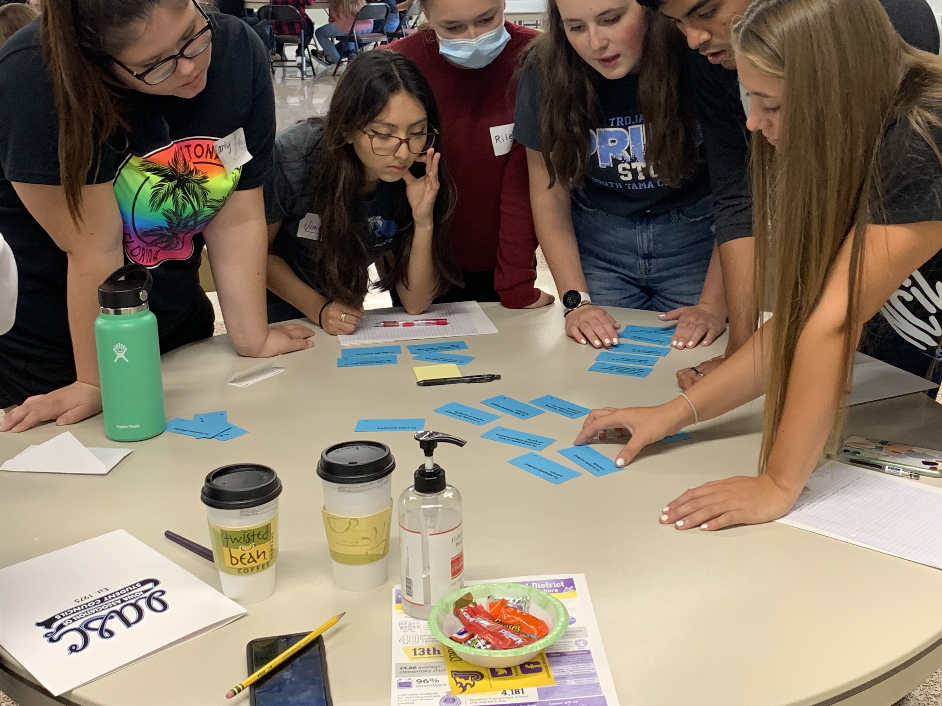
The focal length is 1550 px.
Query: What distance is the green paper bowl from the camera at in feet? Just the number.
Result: 5.2
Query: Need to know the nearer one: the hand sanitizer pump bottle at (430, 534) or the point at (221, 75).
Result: hand sanitizer pump bottle at (430, 534)
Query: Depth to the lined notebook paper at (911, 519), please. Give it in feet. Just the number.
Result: 5.9
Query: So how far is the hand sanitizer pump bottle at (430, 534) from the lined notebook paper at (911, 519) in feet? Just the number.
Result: 1.9
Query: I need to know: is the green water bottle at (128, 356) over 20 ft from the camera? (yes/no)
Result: No.
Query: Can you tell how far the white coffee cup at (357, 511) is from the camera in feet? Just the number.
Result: 5.3
